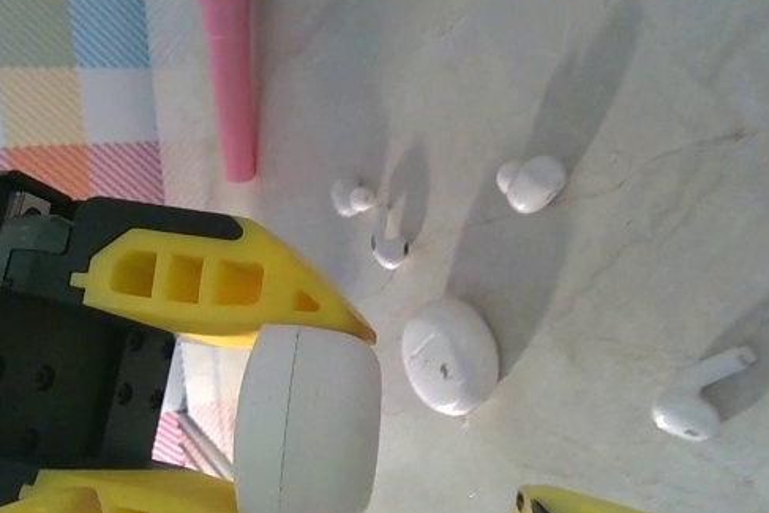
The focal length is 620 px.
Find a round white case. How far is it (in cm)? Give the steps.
Location: (449, 357)
Edges: (420, 308), (479, 405)
Size in pixels = √((479 - 420)² + (405 - 308)²) = 114 px
Actual size ≈ 4.6 cm
Depth = focal length × actual size / size in pixels = 620 × 4.6 / 114 = 25.0 cm
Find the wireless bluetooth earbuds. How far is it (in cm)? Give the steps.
Location: (687, 409)
Edges: (675, 437), (718, 354)
Size in pixels = √((718 - 675)² + (437 - 354)²) = 93 px
Actual size ≈ 2.7 cm
Depth = focal length × actual size / size in pixels = 620 × 2.7 / 93 = 18.0 cm
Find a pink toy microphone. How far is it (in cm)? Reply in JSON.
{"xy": [225, 46], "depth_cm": 40.9}
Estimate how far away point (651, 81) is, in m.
0.179
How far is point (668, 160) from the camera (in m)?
0.178
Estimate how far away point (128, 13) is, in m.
0.738
